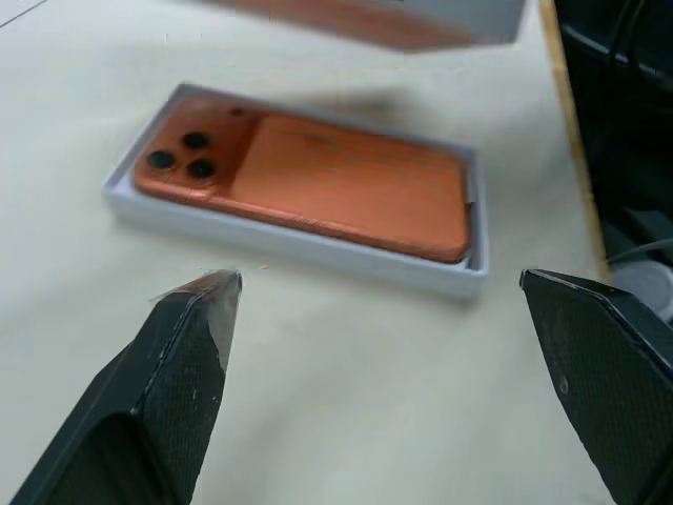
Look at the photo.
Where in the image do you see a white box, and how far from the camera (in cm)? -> (315, 253), 17.8 cm
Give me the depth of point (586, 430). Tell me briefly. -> Its depth is about 7.4 cm.
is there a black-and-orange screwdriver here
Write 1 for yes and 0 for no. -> 0
